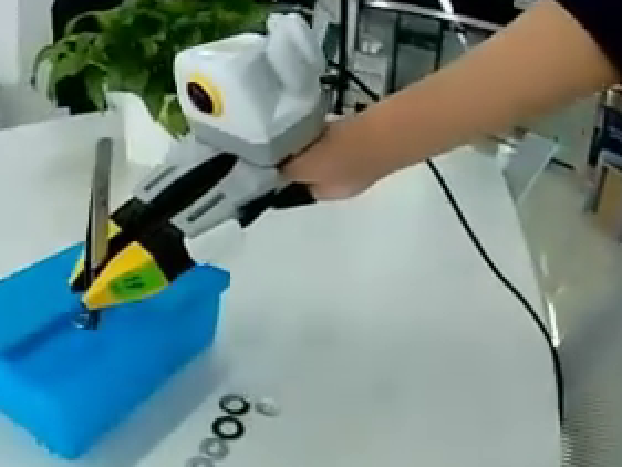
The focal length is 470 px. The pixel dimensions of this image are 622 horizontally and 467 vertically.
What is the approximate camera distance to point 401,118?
29.8 centimetres

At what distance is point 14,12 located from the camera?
2466 mm

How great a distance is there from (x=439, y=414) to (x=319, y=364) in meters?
0.095

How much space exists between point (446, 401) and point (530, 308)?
0.233 metres

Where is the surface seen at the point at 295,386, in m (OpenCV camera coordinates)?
(-0.008, 0.100, 0.300)

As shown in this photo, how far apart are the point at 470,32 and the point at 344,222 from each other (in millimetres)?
5731

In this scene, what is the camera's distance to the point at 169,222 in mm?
255

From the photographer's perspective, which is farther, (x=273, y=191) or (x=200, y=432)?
(x=273, y=191)

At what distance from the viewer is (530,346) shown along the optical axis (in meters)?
0.418

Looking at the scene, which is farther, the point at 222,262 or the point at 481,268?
the point at 481,268

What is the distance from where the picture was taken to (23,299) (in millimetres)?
273

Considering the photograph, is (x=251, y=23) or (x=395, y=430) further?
(x=251, y=23)

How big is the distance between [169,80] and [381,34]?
559.7 cm

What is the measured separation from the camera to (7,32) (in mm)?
2527

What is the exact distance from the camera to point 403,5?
5.412 metres

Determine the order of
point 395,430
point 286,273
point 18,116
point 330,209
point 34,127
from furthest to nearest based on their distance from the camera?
point 18,116 → point 34,127 → point 330,209 → point 286,273 → point 395,430

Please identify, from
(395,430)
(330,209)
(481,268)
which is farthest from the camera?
(330,209)

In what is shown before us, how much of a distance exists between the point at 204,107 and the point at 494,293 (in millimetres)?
398

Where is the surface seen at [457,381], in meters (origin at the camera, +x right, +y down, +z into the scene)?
(0.119, 0.107, 0.341)

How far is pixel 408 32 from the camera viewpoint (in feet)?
18.142

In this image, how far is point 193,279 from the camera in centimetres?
32.8

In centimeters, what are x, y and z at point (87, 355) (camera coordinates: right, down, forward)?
(-14.8, 8.0, 27.9)

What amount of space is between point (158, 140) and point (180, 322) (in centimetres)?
53.4
